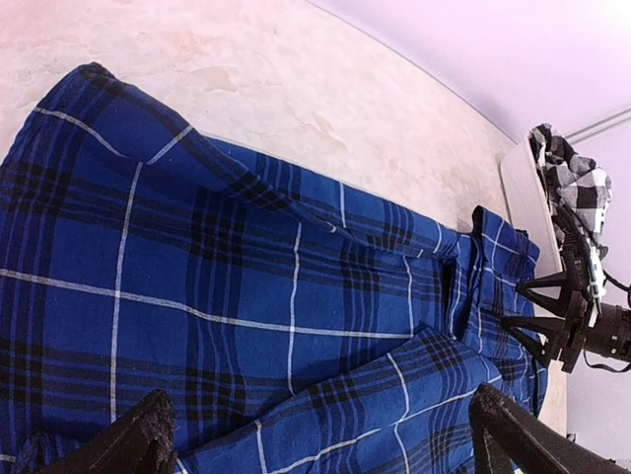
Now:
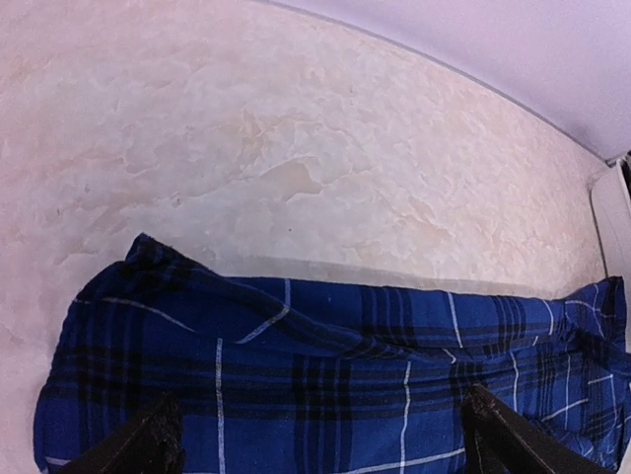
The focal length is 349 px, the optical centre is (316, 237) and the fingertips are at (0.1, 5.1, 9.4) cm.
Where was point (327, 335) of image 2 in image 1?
[226, 162]
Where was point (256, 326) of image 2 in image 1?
[167, 143]
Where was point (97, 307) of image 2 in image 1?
[48, 122]
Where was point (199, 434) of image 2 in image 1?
[103, 241]
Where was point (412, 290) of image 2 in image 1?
[305, 169]
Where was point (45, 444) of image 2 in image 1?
out of view
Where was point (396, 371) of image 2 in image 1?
[287, 236]
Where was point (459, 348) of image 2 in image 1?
[343, 227]
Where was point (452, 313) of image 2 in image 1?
[340, 197]
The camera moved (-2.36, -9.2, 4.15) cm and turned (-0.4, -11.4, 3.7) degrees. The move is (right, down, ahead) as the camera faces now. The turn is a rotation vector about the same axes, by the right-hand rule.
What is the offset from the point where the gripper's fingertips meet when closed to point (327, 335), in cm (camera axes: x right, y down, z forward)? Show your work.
Match in image 1: (226, 162)
Lens distortion: small
Corrected for the turn = (226, 162) rotated by (0.4, 11.4, -3.7) degrees = (293, 165)
Parallax in y = 165 - 335 = -170 px
Pixels from centre = 165 - 237 = -72 px
Depth = (focal length * move down - pixels from centre * move ahead) / parallax = (349 * (-9.2) - (-72) * 4.15) / (-170) = (-3210.8 - (-298.8)) / (-170) = -2912 / (-170) = 17.1 cm
Right of the camera = (x - centre x) * depth / focal length = (327 - 316) * 17.1 / 349 = 0.5 cm
Down from the camera = (y - centre y) * depth / focal length = (335 - 237) * 17.1 / 349 = 4.8 cm
Offset = (right, down, depth) - fingertips = (0.5, 4.8, 17.1) - (0.1, 5.1, 9.4) = (0.4, -0.3, 7.7) cm
Between the fingers? no
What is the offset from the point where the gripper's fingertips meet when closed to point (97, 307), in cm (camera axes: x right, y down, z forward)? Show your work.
Match in image 1: (48, 122)
Lens distortion: too large to triangulate
Depth by eye ≈ 14.0 cm
Right of the camera ≈ -10.4 cm
Down from the camera ≈ 3.3 cm
Offset = (right, down, depth) - fingertips = (-10.4, 3.3, 14.0) - (0.1, 5.1, 9.4) = (-10.5, -1.8, 4.6) cm
Between the fingers? no
